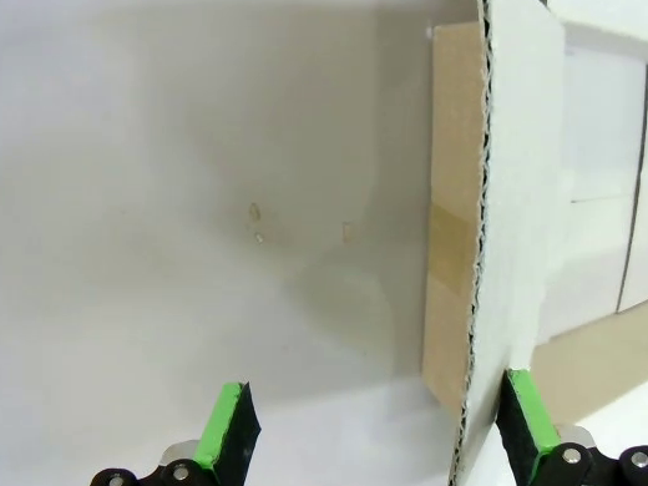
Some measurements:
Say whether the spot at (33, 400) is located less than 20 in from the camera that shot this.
Yes.
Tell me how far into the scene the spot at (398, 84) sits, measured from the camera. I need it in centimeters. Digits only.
24.8
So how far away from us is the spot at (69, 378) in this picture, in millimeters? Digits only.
245
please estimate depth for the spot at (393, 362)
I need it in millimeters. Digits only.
315
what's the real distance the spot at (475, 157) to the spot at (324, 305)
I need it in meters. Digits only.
0.129
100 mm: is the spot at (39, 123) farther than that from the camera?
Yes.
